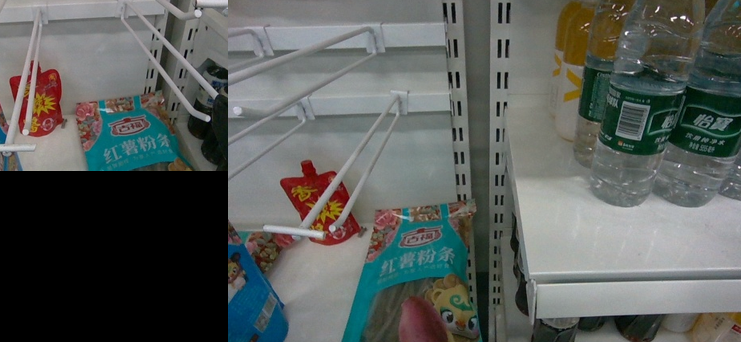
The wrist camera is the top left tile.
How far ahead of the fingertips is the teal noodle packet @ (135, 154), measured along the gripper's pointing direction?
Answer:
About 24.7cm.
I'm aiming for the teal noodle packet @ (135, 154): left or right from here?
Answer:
Right.
